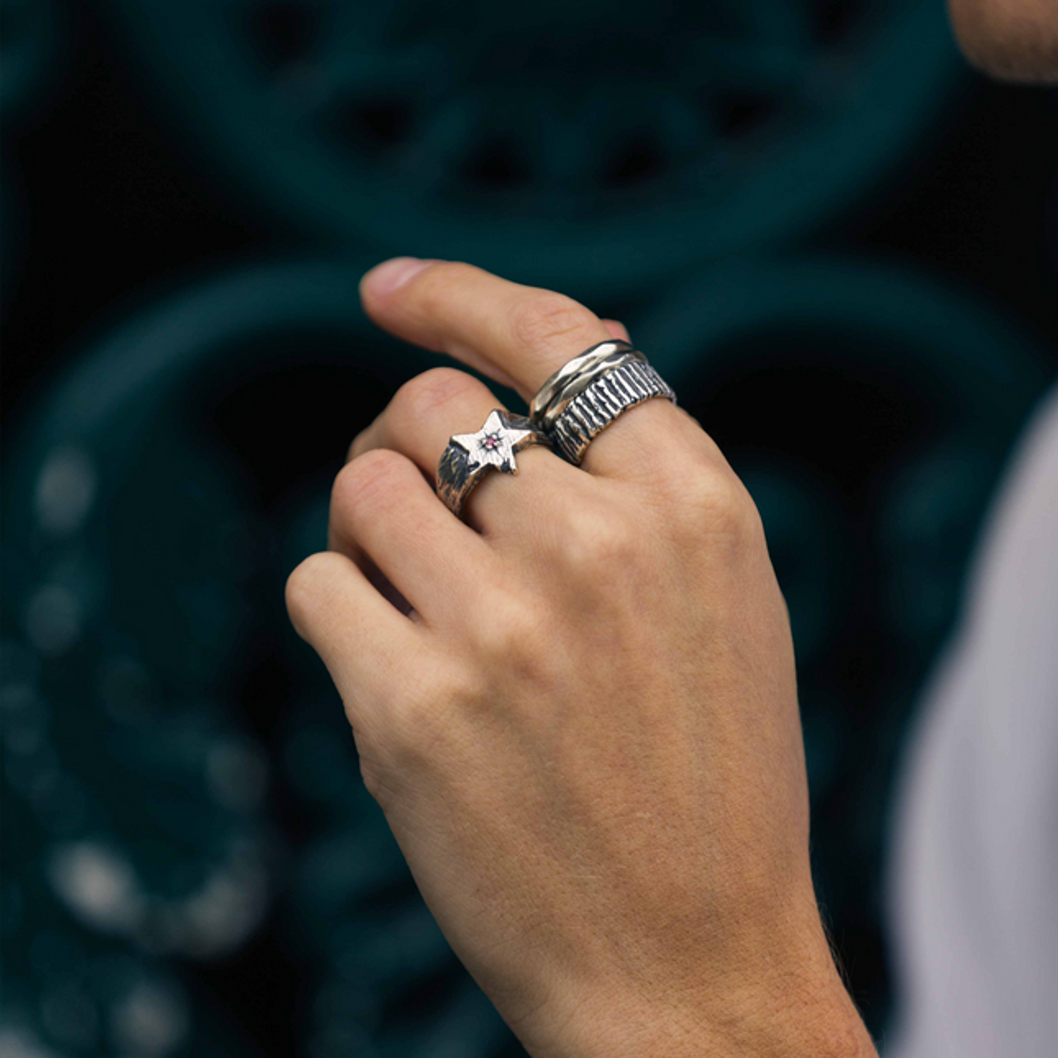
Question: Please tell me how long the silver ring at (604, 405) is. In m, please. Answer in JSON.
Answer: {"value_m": 0.022}

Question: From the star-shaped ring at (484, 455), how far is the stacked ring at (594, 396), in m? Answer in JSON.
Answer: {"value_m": 0.023}

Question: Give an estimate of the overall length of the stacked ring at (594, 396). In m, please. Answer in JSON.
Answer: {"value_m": 0.022}

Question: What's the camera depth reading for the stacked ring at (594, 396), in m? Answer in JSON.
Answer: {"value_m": 0.240}

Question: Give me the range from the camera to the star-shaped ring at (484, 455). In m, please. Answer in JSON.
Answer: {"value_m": 0.238}

